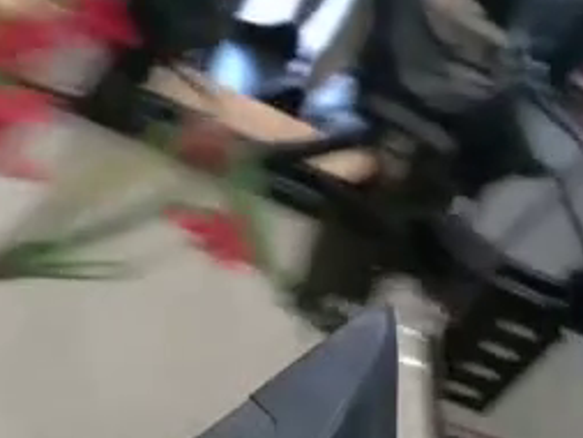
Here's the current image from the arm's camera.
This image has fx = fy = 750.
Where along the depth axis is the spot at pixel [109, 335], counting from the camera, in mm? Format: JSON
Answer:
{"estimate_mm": 600}
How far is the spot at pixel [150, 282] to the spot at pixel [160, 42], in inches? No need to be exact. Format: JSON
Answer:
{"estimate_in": 9}
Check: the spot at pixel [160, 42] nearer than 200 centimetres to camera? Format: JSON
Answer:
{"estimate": true}
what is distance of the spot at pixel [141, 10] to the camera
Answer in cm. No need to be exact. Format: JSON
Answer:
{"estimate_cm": 70}
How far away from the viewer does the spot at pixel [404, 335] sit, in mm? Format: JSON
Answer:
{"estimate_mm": 761}
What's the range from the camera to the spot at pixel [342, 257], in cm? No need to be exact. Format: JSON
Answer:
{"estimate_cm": 46}
